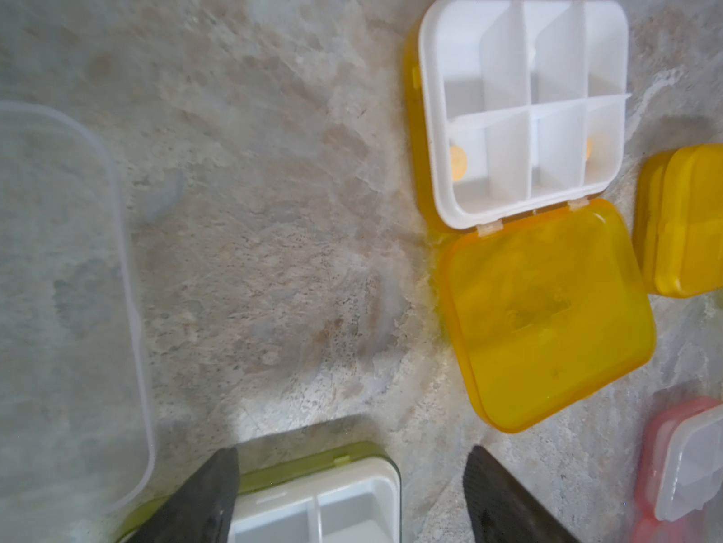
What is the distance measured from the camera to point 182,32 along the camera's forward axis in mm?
81

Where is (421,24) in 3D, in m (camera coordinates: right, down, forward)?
(0.018, -0.070, 0.096)

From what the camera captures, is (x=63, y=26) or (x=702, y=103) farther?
(x=702, y=103)

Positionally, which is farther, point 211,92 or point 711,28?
point 711,28

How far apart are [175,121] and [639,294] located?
7.81 inches

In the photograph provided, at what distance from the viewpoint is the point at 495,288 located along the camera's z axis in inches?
4.89

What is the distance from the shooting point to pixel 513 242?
0.413ft

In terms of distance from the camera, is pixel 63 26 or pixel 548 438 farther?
pixel 548 438

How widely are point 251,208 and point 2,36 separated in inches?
2.45

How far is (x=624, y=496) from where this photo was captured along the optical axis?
0.19 m

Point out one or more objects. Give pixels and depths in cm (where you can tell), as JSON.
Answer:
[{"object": "open orange pillbox", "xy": [521, 107], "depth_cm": 10.4}, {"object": "open yellow-green pillbox", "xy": [320, 498], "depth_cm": 9.9}, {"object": "clear lid", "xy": [24, 281]}]

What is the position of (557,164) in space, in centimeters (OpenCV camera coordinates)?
(7.3, -3.7, 11.7)

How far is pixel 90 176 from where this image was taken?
76 millimetres

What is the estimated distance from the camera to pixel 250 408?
0.10m

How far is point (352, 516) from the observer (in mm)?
117

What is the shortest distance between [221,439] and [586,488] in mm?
205

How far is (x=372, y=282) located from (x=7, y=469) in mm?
114

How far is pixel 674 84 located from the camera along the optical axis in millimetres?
162
